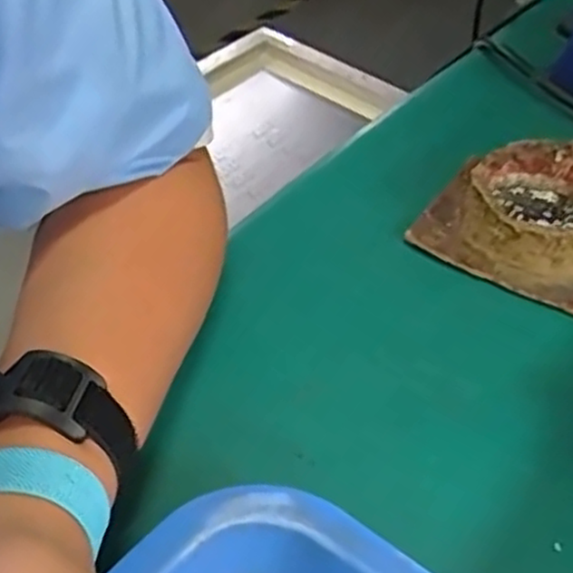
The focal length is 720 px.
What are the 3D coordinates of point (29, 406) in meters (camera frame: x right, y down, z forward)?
(-0.085, 0.040, 0.227)

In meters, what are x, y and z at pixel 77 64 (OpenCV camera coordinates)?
(-0.079, -0.082, 0.275)

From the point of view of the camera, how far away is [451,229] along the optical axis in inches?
17.07

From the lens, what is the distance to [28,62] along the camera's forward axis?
0.849ft

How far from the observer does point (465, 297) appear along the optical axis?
417 millimetres

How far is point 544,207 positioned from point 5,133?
0.317m

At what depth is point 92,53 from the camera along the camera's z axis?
277mm

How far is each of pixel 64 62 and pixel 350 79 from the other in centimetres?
75.7

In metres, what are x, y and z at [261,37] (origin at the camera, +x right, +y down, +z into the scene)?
(-0.040, -0.331, 1.043)

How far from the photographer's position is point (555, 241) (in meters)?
0.393

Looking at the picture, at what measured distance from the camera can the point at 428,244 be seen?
0.429 meters

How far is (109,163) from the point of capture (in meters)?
0.322

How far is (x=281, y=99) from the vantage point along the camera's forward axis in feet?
3.307

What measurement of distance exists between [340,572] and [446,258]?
0.217m

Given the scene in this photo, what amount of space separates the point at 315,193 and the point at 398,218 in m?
0.062

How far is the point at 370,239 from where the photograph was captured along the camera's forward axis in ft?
1.470
